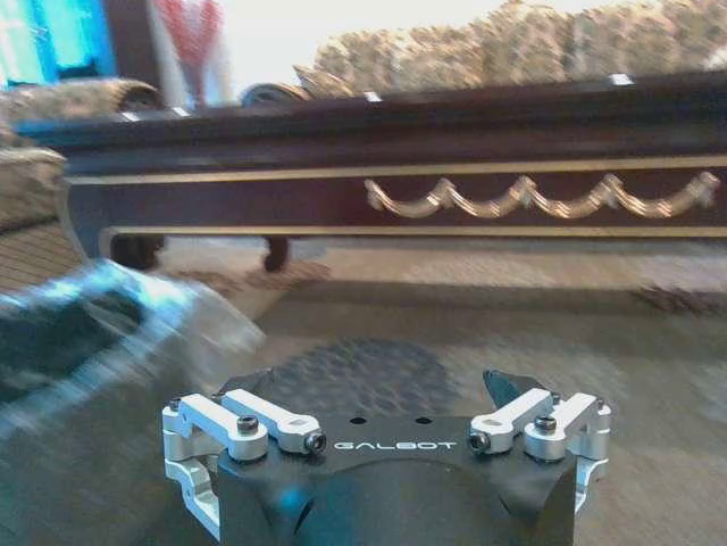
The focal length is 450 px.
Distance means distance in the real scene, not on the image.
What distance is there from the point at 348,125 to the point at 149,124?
0.332 m

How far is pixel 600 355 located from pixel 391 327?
459 millimetres

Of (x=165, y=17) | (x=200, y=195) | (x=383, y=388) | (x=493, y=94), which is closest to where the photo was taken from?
(x=493, y=94)

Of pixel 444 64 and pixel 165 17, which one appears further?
pixel 165 17

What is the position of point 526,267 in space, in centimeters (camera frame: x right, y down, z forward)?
(56.0, -2.8, 147.3)

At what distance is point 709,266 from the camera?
4.531ft

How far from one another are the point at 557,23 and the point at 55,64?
2.884m

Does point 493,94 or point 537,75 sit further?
point 537,75

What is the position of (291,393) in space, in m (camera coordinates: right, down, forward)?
(-0.127, 0.223, 0.848)

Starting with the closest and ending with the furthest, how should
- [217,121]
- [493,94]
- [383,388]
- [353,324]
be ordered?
[493,94]
[217,121]
[383,388]
[353,324]

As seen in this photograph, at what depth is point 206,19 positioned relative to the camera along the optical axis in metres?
2.650

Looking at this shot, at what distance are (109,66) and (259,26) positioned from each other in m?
0.905

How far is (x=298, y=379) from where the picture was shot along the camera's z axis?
892 millimetres

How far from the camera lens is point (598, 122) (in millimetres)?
573

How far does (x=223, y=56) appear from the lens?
2770mm

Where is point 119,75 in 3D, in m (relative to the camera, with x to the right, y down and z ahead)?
(-1.398, -1.179, 2.591)

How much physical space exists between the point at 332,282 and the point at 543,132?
0.936m

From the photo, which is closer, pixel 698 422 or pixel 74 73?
pixel 698 422

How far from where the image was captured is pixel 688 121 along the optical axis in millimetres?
547

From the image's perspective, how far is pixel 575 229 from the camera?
62.8cm

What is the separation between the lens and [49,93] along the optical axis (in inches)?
59.67

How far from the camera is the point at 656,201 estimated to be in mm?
589

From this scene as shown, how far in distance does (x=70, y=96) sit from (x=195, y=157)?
1.096m
